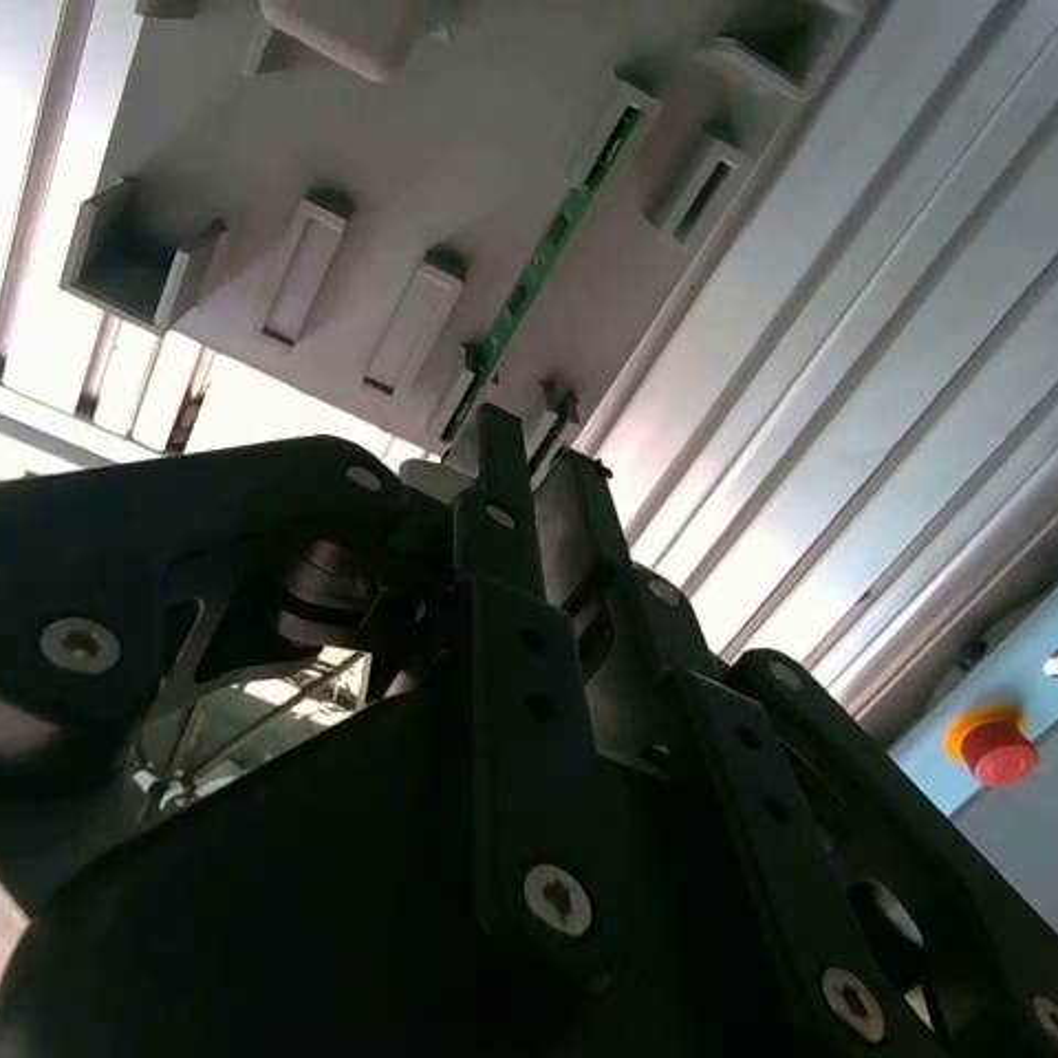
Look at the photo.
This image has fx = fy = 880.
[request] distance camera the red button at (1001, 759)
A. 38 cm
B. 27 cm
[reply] A. 38 cm
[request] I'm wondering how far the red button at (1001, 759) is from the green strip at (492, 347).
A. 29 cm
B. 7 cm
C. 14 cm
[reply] A. 29 cm
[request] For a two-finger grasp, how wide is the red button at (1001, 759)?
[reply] 3 cm
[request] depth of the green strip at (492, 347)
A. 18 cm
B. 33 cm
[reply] B. 33 cm
